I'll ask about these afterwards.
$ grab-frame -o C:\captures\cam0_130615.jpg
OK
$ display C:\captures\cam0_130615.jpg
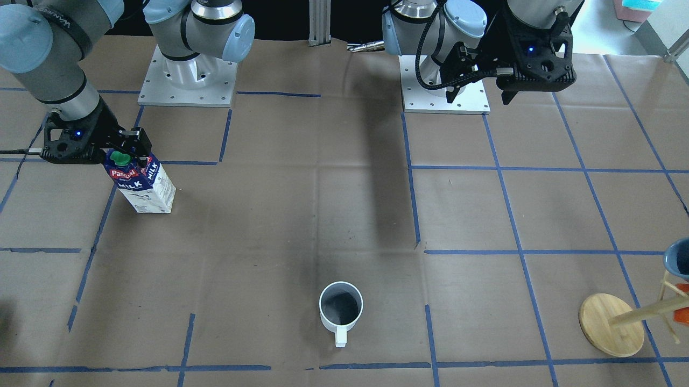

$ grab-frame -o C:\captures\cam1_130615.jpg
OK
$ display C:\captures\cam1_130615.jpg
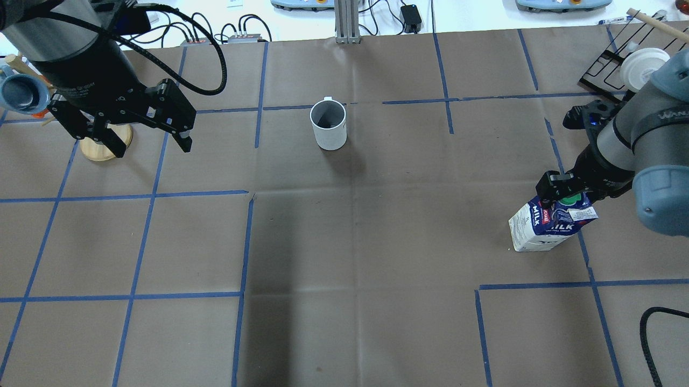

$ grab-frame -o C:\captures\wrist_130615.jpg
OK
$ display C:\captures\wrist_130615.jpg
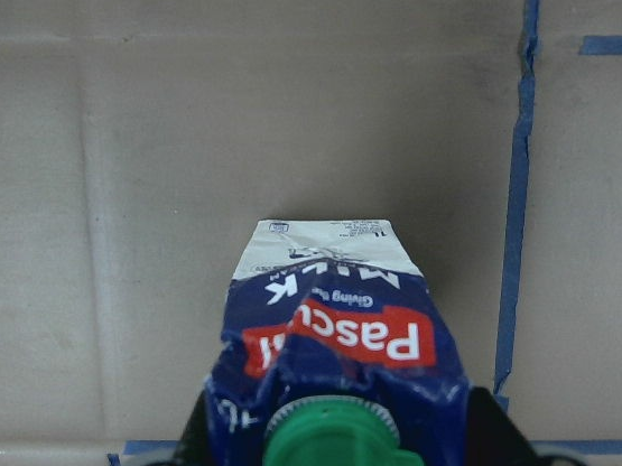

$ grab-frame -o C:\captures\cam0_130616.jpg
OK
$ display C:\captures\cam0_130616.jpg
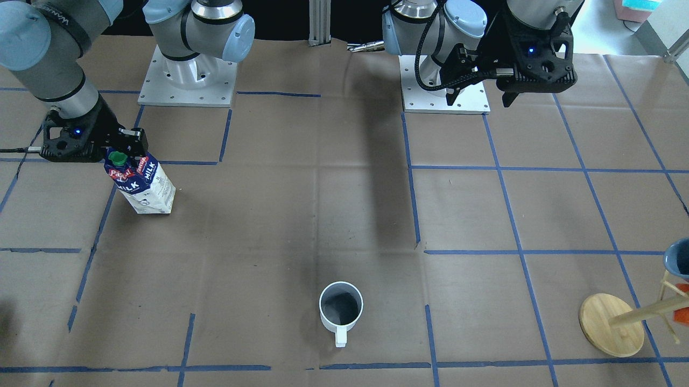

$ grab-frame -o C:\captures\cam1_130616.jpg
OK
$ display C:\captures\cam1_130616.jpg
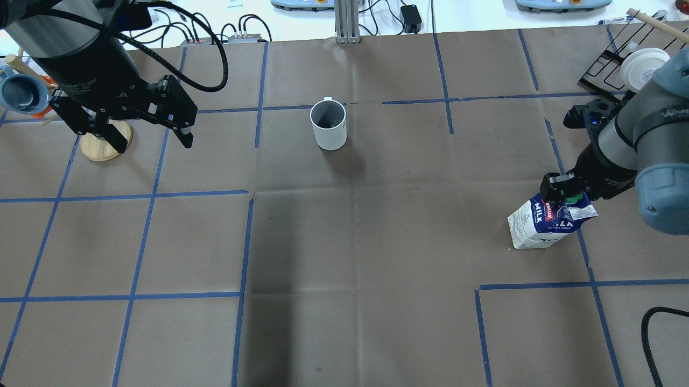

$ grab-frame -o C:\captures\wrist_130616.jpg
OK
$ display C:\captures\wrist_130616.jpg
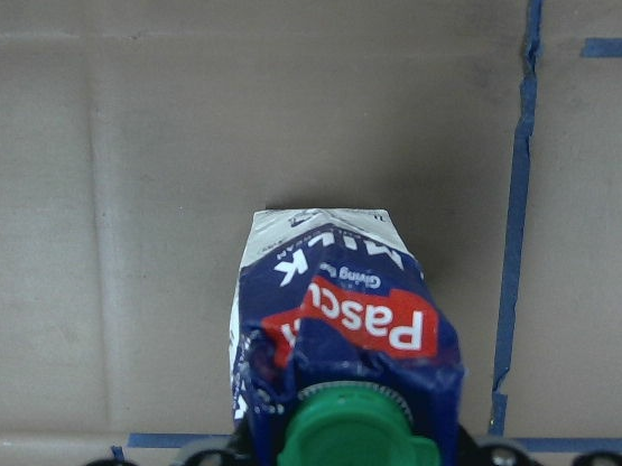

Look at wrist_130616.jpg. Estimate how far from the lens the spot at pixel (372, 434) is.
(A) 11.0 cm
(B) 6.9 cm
(A) 11.0 cm

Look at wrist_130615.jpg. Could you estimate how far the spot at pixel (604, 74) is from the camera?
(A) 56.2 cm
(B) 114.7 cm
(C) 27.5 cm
(C) 27.5 cm

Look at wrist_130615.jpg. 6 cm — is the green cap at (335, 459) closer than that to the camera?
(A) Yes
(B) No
(B) No

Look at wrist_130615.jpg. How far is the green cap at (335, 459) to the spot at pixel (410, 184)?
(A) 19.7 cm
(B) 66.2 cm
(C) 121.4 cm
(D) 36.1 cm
(A) 19.7 cm

